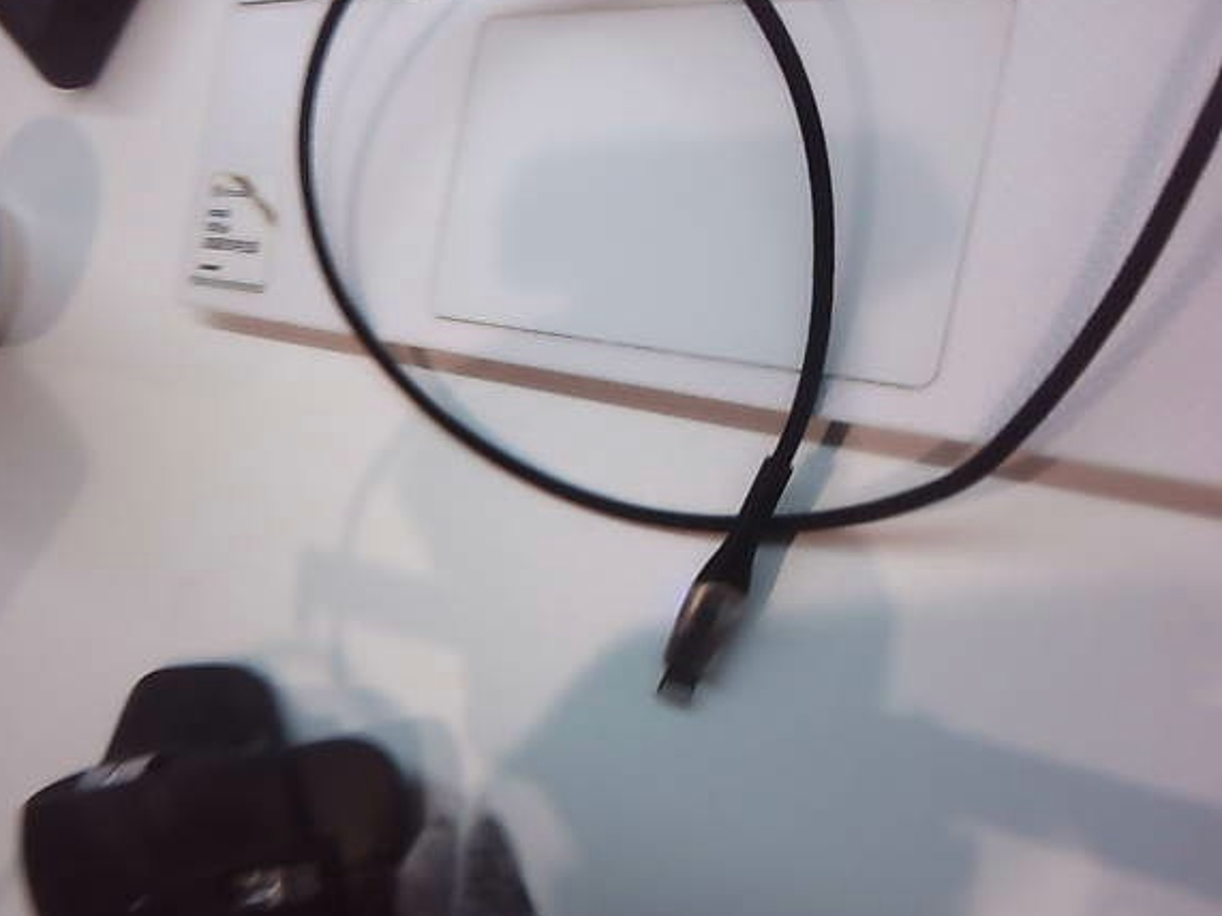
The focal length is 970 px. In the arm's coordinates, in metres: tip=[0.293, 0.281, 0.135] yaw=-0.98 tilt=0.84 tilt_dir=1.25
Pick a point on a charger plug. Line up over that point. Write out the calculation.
Charger plug: pixel (707, 626)
Spot straight below the gripper: (815, 692)
Offset right in the image: about -0.017 m
Offset up in the image: about 0.011 m
Image right, in the arm's axes = (cos(yaw), sin(yaw)) = (cos(-0.98), sin(-0.98)) = (0.557, -0.830)
Image up, in the arm's axes = (-sin(yaw), cos(yaw)) = (0.830, 0.557)
Move = offset right * image right + offset up * image up = -0.017 * (0.557, -0.830) + 0.011 * (0.830, 0.557) = (0.000, 0.020) m
Goal = tip + move = (0.293, 0.281) + (0.000, 0.020) = (0.293, 0.301) m
Distance to move = sqrt(0.000^2 + 0.020^2) = 0.02000 m
Lined up before moving (within 0.02 m)? 0.02000 >= 0.02, so no
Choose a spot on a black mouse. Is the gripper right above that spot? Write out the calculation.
Black mouse: pixel (219, 837)
Spot straight below the gripper: (815, 692)
Offset right in the image: about -0.116 m
Offset up in the image: about -0.039 m
Image right, in the arm's axes = (cos(yaw), sin(yaw)) = (cos(-0.98), sin(-0.98)) = (0.557, -0.830)
Image up, in the arm's axes = (-sin(yaw), cos(yaw)) = (0.830, 0.557)
Move = offset right * image right + offset up * image up = -0.116 * (0.557, -0.830) + (-0.039) * (0.830, 0.557) = (-0.097, 0.075) m
Goal = tip + move = (0.293, 0.281) + (-0.097, 0.075) = (0.196, 0.356) m
Distance to move = sqrt((-0.097)^2 + 0.075^2) = 0.123 m
Lined up (within 0.02 m)? 0.123 >= 0.02, so no
